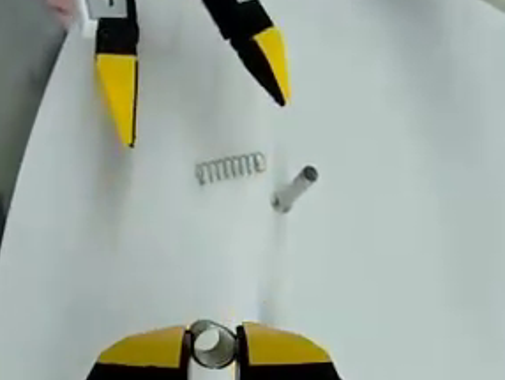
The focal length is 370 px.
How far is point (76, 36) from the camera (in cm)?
32.7
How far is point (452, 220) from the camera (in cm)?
29.9
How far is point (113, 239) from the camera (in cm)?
25.4
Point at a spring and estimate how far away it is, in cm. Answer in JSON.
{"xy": [230, 167], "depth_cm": 29.0}
